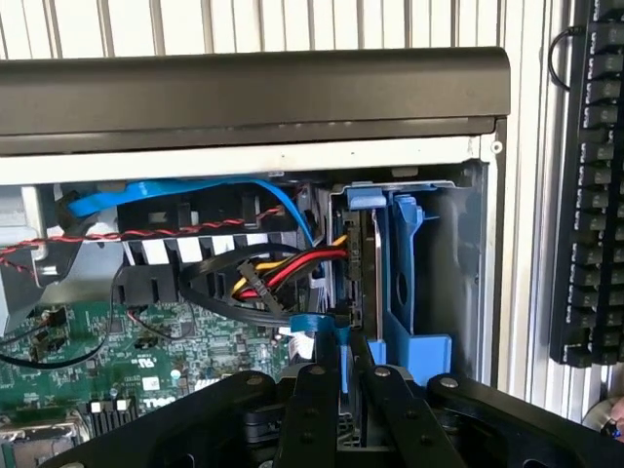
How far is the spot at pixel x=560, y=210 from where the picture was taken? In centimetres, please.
34.3cm

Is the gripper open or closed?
The gripper looks nearly closed, with its fingertips close together.

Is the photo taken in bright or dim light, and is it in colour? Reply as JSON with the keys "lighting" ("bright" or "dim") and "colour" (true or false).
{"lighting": "bright", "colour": true}

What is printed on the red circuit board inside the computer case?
The circuit board is green, not red.

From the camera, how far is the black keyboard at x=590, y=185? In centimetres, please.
31.5cm

